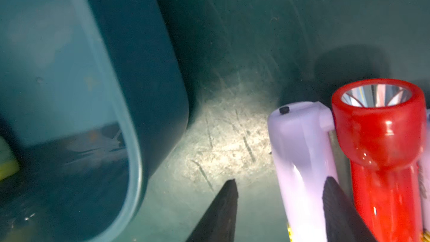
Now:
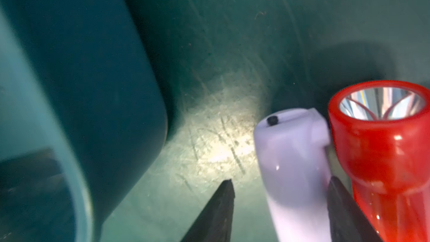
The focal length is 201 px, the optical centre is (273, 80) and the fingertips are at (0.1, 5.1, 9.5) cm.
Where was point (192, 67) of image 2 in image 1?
[212, 64]
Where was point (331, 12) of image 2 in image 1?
[334, 20]
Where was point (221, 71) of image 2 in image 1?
[238, 68]
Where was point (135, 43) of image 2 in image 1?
[166, 41]
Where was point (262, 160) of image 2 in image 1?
[274, 143]
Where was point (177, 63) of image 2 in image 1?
[199, 60]
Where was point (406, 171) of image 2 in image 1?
[395, 150]
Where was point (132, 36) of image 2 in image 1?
[164, 35]
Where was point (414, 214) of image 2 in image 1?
[403, 187]
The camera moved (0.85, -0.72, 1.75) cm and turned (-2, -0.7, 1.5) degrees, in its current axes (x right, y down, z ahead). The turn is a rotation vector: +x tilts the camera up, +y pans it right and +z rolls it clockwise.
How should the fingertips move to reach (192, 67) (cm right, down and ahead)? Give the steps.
Same point in image 1: (212, 64)
Lens distortion: small
Corrected for the turn = (212, 64) rotated by (2, 0.7, -1.5) degrees = (214, 59)
Shift in x = 214 - 192 = 22 px
Pixels from centre = 214 - 273 = -59 px
Depth = (focal length * move right - pixels from centre * move ahead) / shift = (201 * 0.85 - (-59) * 1.75) / 22 = (170.85 - (-103.25)) / 22 = 274.1 / 22 = 12.5 cm
Right of the camera = (x - centre x) * depth / focal length = (192 - 273) * 12.5 / 201 = -5.0 cm
Down from the camera = (y - centre y) * depth / focal length = (67 - 80) * 12.5 / 201 = -0.8 cm
From the fingertips = (right, down, depth) - fingertips = (-5.0, -0.8, 12.5) - (0.1, 5.1, 9.5) = (-5.1, -5.9, 3.0) cm
Between the fingers? no
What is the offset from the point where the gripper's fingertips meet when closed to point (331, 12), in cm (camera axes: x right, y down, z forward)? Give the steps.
Same point in image 1: (334, 20)
Lens distortion: small
Corrected for the turn = (334, 20) rotated by (2, 0.7, -1.5) degrees = (336, 10)
Shift in x = 336 - 331 = 5 px, too small to triangulate
Depth by eye: about 11.1 cm
Right of the camera: about 3.2 cm
Down from the camera: about -3.5 cm
From the fingertips = (right, down, depth) - fingertips = (3.2, -3.5, 11.1) - (0.1, 5.1, 9.5) = (3.1, -8.6, 1.6) cm
Between the fingers? no
